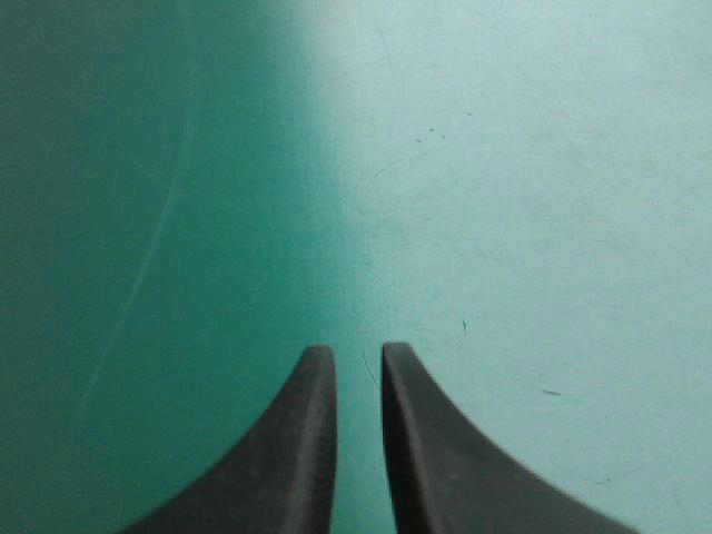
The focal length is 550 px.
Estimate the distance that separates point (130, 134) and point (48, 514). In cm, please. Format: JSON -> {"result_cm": 23.0}
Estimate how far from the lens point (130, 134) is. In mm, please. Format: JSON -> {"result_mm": 368}
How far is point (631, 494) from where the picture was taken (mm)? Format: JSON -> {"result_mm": 228}
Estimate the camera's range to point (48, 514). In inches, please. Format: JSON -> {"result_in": 9.4}
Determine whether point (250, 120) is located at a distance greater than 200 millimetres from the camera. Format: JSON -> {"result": true}
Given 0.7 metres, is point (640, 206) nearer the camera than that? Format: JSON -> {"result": true}
